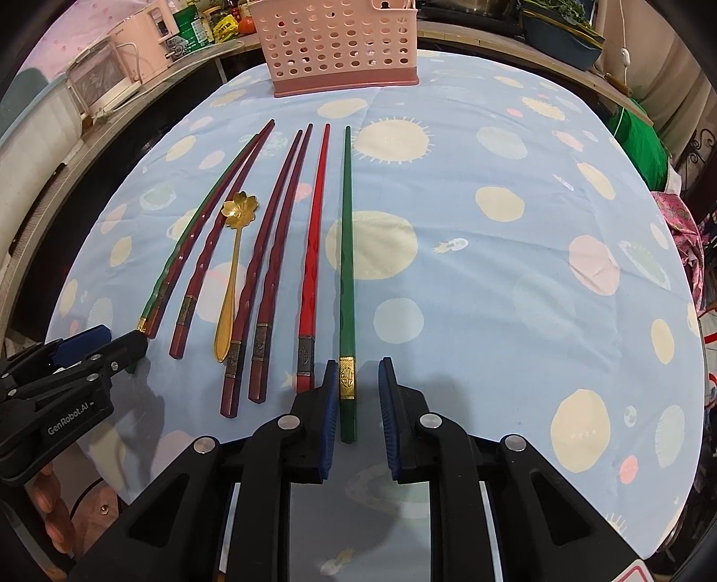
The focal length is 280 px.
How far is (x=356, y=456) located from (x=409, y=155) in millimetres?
203

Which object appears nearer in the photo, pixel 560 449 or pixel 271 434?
pixel 271 434

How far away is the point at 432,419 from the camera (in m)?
0.074

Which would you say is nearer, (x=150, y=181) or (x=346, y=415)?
(x=346, y=415)

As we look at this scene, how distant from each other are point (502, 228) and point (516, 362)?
0.084 meters

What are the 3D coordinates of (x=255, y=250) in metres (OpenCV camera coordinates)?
(-0.065, -0.031, 0.163)

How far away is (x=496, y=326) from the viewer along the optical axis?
0.428 ft

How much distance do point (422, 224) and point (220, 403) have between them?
15.5 centimetres

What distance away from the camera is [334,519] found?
0.099 metres

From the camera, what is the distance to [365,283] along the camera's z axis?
0.149m

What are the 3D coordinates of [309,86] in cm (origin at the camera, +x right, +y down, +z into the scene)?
(-6.3, -26.6, 26.5)

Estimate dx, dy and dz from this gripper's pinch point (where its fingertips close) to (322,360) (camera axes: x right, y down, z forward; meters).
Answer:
(-0.020, -0.007, 0.004)

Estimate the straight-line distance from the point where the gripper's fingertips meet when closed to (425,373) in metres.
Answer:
0.030

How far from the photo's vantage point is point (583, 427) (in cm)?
10.0

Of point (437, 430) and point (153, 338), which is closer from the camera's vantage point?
point (437, 430)

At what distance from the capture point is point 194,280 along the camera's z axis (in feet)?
0.528

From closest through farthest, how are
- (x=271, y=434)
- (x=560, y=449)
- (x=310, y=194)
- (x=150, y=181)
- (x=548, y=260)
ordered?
(x=271, y=434)
(x=560, y=449)
(x=548, y=260)
(x=310, y=194)
(x=150, y=181)

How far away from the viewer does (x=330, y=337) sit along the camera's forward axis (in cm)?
13.8

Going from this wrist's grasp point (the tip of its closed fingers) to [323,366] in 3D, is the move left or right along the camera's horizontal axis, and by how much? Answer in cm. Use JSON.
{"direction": "left", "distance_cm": 1.9}

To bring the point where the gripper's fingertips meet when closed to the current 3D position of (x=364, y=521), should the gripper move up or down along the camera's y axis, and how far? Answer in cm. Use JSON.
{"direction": "down", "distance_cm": 6.4}

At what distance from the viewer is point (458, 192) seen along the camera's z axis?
0.170 metres

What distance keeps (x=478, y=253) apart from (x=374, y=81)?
26.6cm

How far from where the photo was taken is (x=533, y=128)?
0.673ft

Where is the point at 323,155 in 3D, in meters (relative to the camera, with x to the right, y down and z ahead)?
(-0.029, -0.117, 0.200)

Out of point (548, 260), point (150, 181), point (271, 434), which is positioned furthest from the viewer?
point (150, 181)

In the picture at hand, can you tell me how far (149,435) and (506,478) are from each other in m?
0.184
